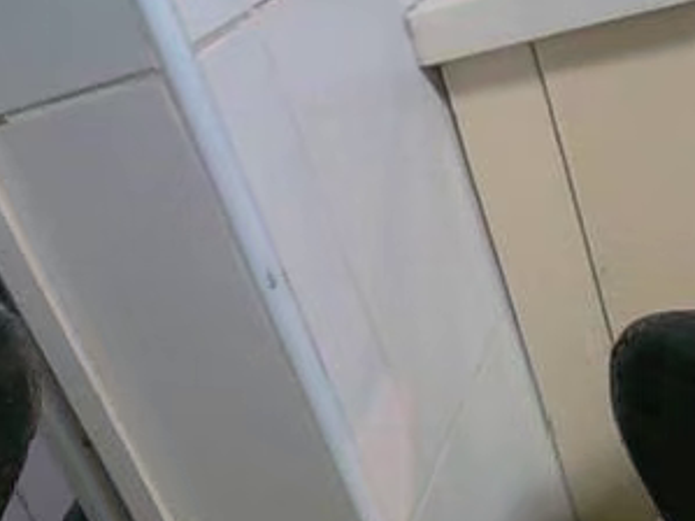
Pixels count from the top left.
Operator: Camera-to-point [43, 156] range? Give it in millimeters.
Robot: 442
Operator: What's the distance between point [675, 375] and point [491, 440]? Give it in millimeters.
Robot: 554
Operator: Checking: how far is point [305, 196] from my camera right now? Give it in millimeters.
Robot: 465
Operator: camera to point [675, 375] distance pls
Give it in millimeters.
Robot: 91
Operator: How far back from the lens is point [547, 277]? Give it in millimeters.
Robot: 645
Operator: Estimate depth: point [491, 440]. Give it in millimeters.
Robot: 631
